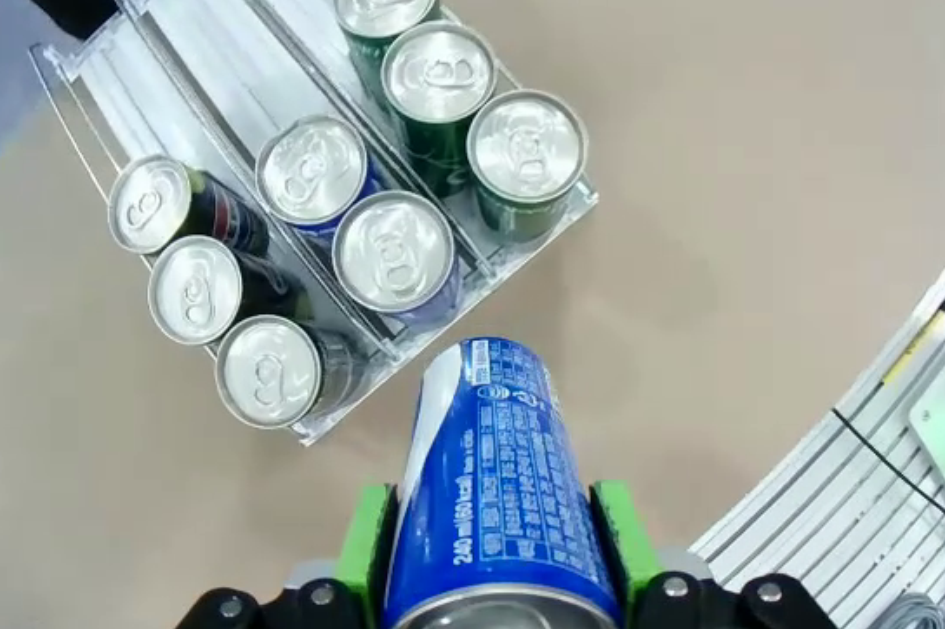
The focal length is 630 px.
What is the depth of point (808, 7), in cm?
41.8
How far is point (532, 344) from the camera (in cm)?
39.8
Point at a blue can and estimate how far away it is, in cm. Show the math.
Pixel: (315, 169)
Edges: (278, 216), (354, 131)
Span in the image = sqrt((354 - 278)**2 + (216 - 131)**2) = 114 px
Physical span ~ 5.0 cm
Depth = focal length * physical span / span in the image = 630 * 5.0 / 114 = 27.6 cm
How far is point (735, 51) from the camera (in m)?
0.414
